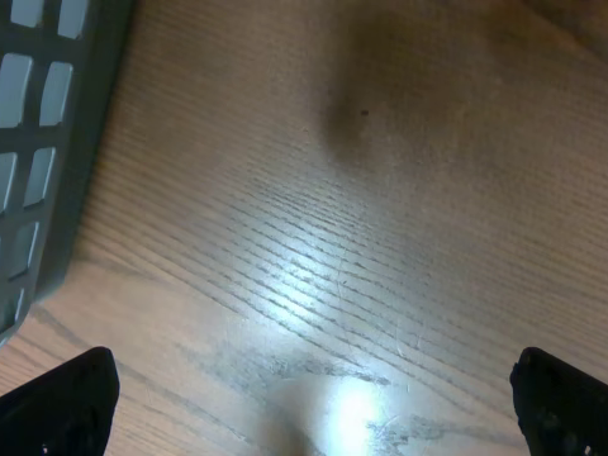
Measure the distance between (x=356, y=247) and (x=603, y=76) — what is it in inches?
5.19

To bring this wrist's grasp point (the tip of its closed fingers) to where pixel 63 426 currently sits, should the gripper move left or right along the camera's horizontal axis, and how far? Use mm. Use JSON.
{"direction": "left", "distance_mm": 49}

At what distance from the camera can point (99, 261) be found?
24.1 centimetres

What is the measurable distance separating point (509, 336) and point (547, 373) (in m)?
0.141

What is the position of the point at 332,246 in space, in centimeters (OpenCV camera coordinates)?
(1.5, 0.9, 21.2)

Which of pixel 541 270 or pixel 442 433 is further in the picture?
pixel 442 433

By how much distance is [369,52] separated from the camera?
0.188m

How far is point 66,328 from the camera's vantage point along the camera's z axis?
25.7 centimetres

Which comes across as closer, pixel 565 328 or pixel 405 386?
pixel 565 328

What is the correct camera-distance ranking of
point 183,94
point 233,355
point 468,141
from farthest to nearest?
point 233,355
point 183,94
point 468,141

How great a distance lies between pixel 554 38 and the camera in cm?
17.3

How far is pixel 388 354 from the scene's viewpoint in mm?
220

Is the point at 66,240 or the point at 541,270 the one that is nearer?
the point at 541,270

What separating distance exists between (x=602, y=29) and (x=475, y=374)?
0.170 metres

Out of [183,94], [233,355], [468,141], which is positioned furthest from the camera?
[233,355]

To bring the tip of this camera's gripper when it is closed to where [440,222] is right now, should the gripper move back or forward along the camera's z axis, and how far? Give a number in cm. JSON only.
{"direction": "forward", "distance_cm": 10.4}

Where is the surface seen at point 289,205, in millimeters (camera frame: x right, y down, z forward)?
(-7, -11, 212)

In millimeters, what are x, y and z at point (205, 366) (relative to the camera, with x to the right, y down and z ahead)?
(-58, 82, 244)

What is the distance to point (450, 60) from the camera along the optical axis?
0.599ft

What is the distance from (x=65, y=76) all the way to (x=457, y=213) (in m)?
0.181

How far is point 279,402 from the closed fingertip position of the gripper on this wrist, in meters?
0.160

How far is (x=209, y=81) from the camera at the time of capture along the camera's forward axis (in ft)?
0.674

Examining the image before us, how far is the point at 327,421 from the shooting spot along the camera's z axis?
0.236 meters

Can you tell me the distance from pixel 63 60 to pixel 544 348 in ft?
0.829

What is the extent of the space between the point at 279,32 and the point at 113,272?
0.162 meters

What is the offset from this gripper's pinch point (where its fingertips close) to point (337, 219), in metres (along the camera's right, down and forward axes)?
(0.016, -0.038, 0.114)

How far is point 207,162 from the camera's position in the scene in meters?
0.215
